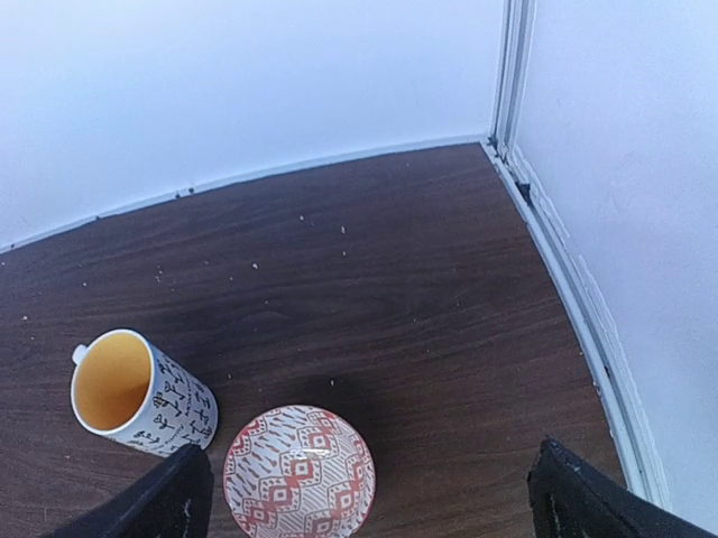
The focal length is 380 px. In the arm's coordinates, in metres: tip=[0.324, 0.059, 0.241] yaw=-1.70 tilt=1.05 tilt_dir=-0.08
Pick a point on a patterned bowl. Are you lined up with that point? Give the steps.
Patterned bowl: at (300, 481)
Where the gripper would land if lowered straight down: (398, 496)
Offset right in the picture ≈ -0.081 m
Offset up in the picture ≈ 0.013 m
Picture right, in the arm's axes = (cos(yaw), sin(yaw)) = (cos(-1.70), sin(-1.70)) = (-0.129, -0.992)
Picture up, in the arm's axes = (-sin(yaw), cos(yaw)) = (0.992, -0.129)
Move = offset right × picture right + offset up × picture up = -0.081 × (-0.129, -0.992) + 0.013 × (0.992, -0.129) = (0.023, 0.079) m
Goal = tip + move = (0.324, 0.059) + (0.023, 0.079) = (0.347, 0.138) m
Distance to move = √(0.023² + 0.079²) = 0.082 m
Lined up (within 0.02 m)? 0.082 ≥ 0.02, so no
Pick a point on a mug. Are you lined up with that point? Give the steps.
Mug: at (132, 397)
Where the gripper would land if lowered straight down: (398, 496)
Offset right in the picture ≈ -0.236 m
Offset up in the picture ≈ 0.069 m
Picture right, in the arm's axes = (cos(yaw), sin(yaw)) = (cos(-1.70), sin(-1.70)) = (-0.129, -0.992)
Picture up, in the arm's axes = (-sin(yaw), cos(yaw)) = (0.992, -0.129)
Move = offset right × picture right + offset up × picture up = -0.236 × (-0.129, -0.992) + 0.069 × (0.992, -0.129) = (0.099, 0.225) m
Goal = tip + move = (0.324, 0.059) + (0.099, 0.225) = (0.423, 0.284) m
Distance to move = √(0.099² + 0.225²) = 0.246 m
Lined up (within 0.02 m)? 0.246 ≥ 0.02, so no
